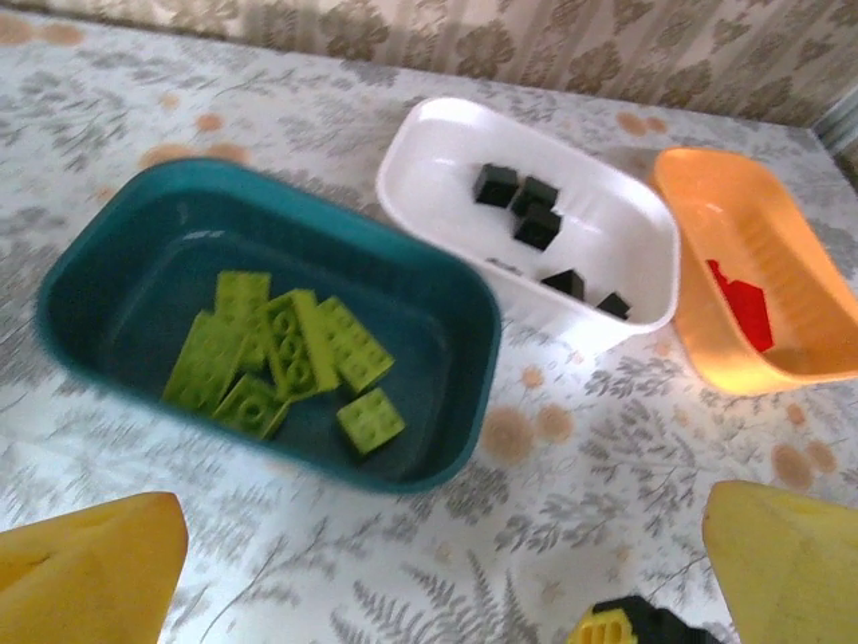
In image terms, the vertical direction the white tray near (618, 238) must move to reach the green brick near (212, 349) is down.
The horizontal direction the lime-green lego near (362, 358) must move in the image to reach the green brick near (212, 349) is left.
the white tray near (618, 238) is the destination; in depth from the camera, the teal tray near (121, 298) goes farther
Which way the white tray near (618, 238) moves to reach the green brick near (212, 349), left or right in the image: left.
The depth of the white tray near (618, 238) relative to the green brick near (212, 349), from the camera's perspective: farther.
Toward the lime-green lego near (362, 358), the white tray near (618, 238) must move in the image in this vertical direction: down.
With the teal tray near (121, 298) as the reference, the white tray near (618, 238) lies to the right in the picture.
